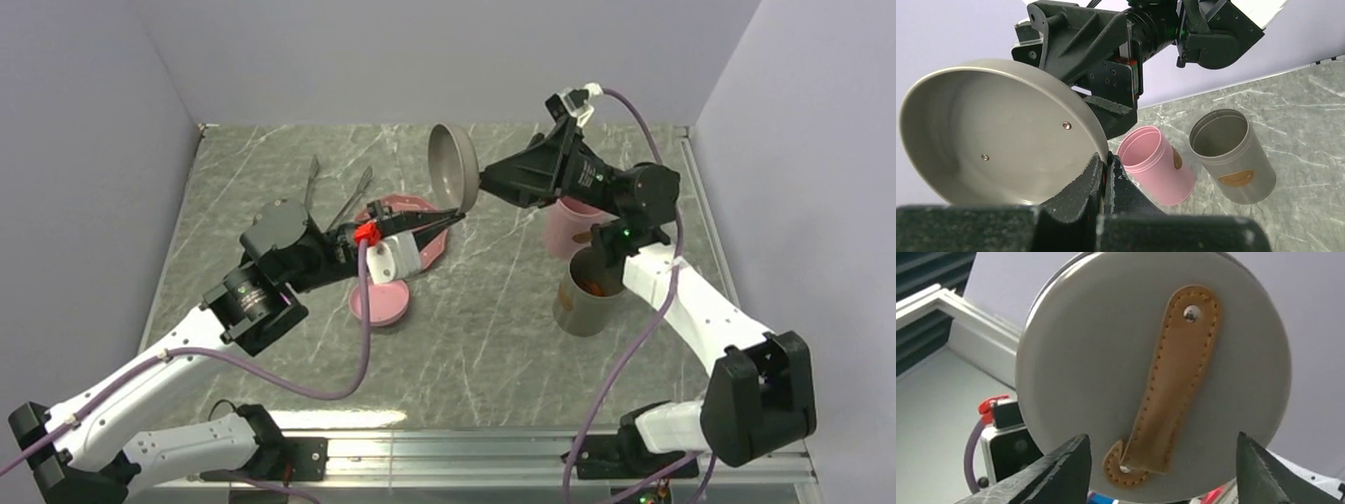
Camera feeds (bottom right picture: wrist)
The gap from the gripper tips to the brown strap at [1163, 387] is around 2.2 centimeters.
